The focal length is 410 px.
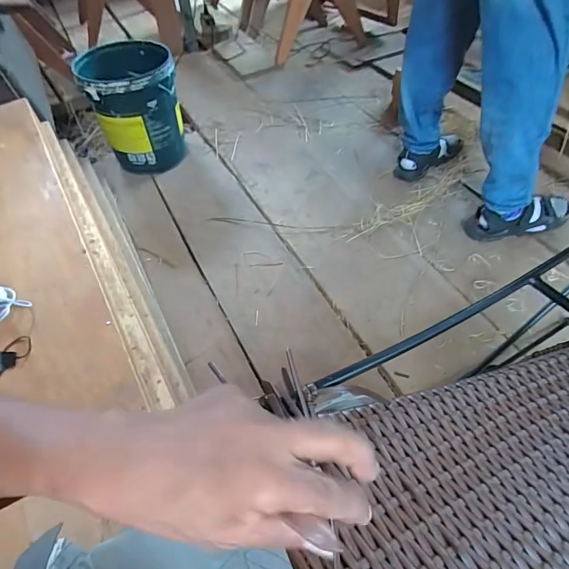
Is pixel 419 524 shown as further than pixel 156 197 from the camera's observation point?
No

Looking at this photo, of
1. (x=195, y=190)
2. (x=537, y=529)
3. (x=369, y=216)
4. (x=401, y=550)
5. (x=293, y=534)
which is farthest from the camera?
(x=195, y=190)

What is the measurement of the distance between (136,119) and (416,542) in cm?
141.4

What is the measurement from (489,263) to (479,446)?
34.97 inches

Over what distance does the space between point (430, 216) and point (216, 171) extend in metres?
0.76

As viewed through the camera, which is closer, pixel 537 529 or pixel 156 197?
pixel 537 529

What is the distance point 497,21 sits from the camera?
103.0cm

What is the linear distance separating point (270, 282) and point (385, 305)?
1.053ft

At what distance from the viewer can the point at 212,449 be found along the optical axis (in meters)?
0.19

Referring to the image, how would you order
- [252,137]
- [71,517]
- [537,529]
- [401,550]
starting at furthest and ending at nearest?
[252,137], [71,517], [537,529], [401,550]

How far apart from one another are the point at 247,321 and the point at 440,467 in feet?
2.69

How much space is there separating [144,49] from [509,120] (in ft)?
3.79

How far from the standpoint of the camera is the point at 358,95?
6.200ft

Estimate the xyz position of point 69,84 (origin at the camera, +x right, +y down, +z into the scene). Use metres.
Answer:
(-0.959, -0.874, 1.988)

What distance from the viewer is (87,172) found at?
134.4cm

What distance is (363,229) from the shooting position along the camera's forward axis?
1247 millimetres

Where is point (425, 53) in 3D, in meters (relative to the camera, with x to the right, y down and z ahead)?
(0.403, -0.642, 1.253)

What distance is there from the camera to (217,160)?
1.62m

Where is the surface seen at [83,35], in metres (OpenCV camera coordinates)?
(-1.089, -1.324, 2.445)

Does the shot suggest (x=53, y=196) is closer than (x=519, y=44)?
Yes

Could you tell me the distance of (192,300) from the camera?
1.15 metres

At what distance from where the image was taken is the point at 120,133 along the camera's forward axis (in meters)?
1.43

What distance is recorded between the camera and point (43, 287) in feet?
2.58
